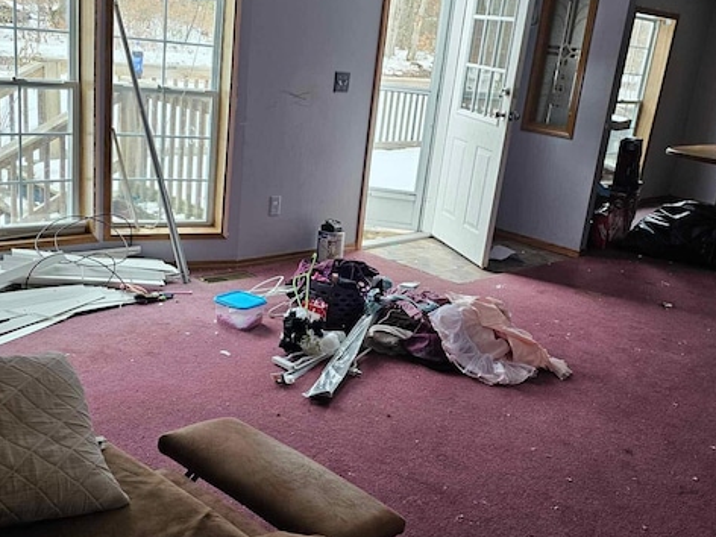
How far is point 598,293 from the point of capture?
15.5ft

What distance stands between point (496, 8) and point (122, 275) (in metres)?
2.82

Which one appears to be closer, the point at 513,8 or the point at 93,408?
the point at 93,408

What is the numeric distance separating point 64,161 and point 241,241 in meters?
1.06

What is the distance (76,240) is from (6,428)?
2.84 metres

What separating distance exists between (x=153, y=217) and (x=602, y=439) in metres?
2.69

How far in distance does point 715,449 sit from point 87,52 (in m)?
3.31

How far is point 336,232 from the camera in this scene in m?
4.61

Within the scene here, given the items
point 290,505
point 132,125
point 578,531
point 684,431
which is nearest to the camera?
point 290,505

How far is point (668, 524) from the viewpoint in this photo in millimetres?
2414

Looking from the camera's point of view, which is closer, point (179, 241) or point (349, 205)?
point (179, 241)

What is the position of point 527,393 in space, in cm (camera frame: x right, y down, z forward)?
(70, 52, 322)

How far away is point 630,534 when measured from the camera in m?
2.34

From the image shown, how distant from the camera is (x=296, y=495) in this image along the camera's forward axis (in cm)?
152

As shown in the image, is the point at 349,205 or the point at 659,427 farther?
the point at 349,205

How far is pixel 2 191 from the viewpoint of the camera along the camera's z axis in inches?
151

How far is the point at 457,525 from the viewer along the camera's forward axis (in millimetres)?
2284

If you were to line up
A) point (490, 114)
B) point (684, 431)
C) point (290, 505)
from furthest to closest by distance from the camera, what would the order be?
point (490, 114) > point (684, 431) > point (290, 505)

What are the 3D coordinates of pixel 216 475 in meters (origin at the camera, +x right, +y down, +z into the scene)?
(-0.30, 0.44, 1.63)

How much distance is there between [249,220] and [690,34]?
529 centimetres

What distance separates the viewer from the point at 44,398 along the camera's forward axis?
1.45 metres

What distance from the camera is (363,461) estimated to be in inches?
101

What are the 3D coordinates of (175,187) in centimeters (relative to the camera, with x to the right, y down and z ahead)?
(-104, -46, 441)
